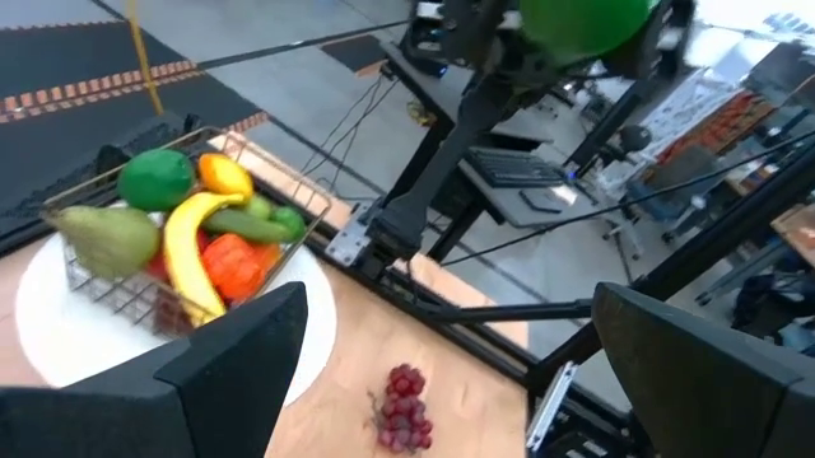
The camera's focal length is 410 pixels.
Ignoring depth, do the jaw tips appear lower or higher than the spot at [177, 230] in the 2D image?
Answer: lower
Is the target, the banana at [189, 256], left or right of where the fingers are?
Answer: left
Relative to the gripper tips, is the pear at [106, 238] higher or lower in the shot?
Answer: higher
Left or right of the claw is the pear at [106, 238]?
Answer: left
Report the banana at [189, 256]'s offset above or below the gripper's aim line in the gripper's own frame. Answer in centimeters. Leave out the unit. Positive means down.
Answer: 12.4
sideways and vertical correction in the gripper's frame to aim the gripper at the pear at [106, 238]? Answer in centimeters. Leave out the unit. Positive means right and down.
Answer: (-32.2, 9.2)
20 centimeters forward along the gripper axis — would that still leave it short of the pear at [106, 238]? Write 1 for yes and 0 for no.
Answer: 1
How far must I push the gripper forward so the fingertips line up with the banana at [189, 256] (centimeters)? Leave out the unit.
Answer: 32.0
